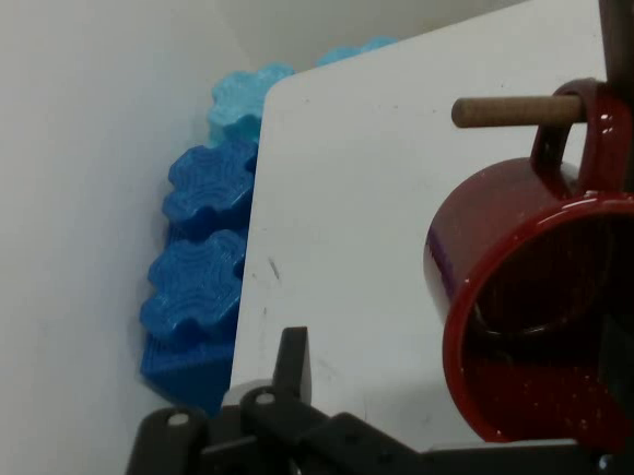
If this image were a map with north pointing down, which of the red mug or the wooden peg would lie further north?
=> The red mug.
If this photo were placed immediately to the left of another photo, would the wooden peg be closer to the join than to this photo's outer edge?
=> Yes.
Would shoving the red mug leftward bring it closer to the middle of the picture?
=> Yes.
